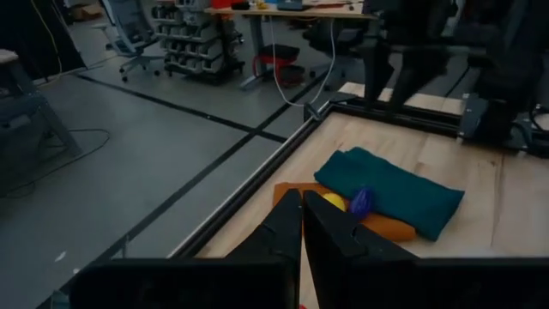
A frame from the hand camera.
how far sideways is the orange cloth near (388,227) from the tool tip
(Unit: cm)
16.9 cm right
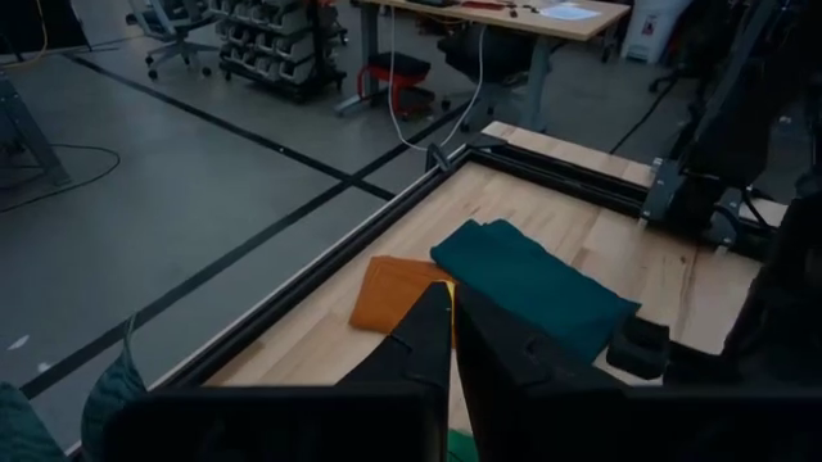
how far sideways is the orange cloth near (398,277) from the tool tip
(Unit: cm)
3.0 cm left
